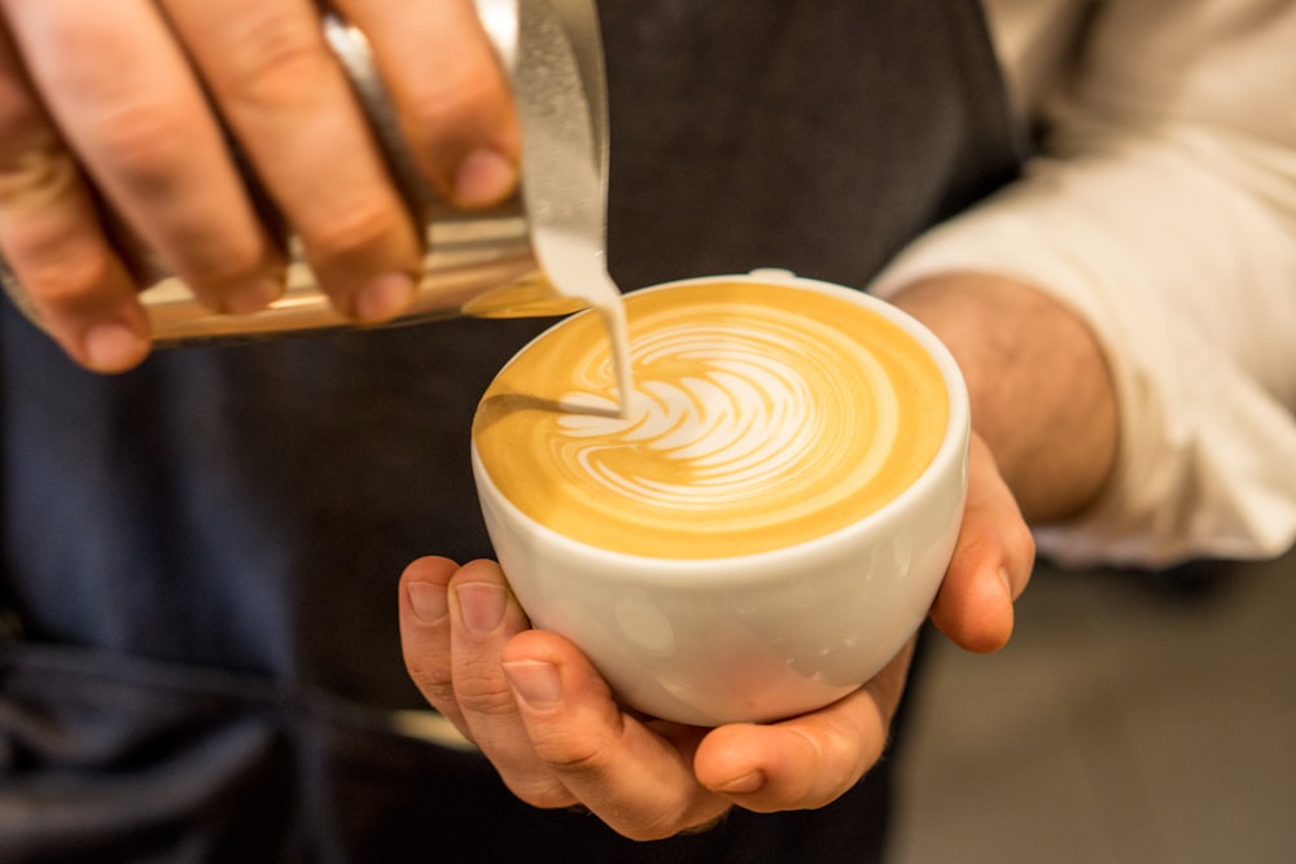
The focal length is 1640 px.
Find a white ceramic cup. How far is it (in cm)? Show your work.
Position in the image: (748, 597)
Endpoints: (534, 625), (958, 523)
Size in pixels = √((958 − 534)² + (625 − 523)²) = 436 px
Real size ≈ 9.7 cm
Distance from the camera = focal length × real size / size in pixels = 1640 × 9.7 / 436 = 36.5 cm
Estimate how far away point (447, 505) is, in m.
0.53
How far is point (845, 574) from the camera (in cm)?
35.5
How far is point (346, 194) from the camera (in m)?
0.33
